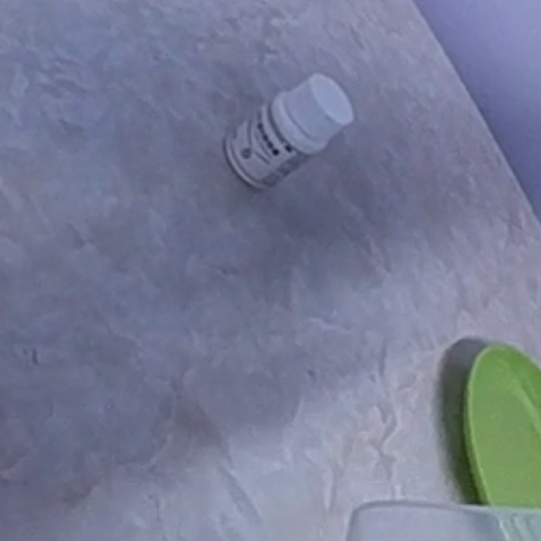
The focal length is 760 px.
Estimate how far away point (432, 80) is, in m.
0.635
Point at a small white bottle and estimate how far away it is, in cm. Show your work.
Pixel: (290, 129)
Edges: (235, 169), (343, 91)
Span in the image = sqrt((343 - 235)^2 + (169 - 91)^2) = 133 px
Actual span ≈ 6.4 cm
Depth = focal length * actual span / span in the image = 760 * 6.4 / 133 = 36.6 cm
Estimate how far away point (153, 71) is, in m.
0.366
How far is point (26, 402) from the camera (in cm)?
23.4
